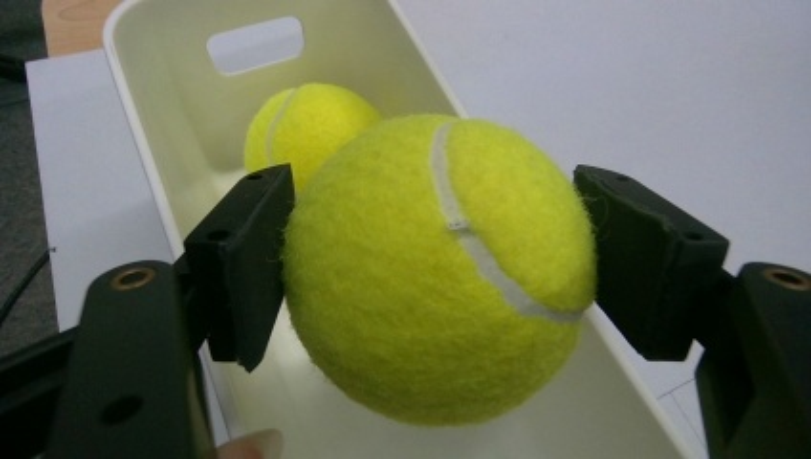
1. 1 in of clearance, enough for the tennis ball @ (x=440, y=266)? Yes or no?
No
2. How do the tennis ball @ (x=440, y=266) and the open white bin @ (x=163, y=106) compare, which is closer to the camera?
The tennis ball, I think.
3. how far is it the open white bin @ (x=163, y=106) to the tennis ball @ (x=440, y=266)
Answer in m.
About 0.148 m.
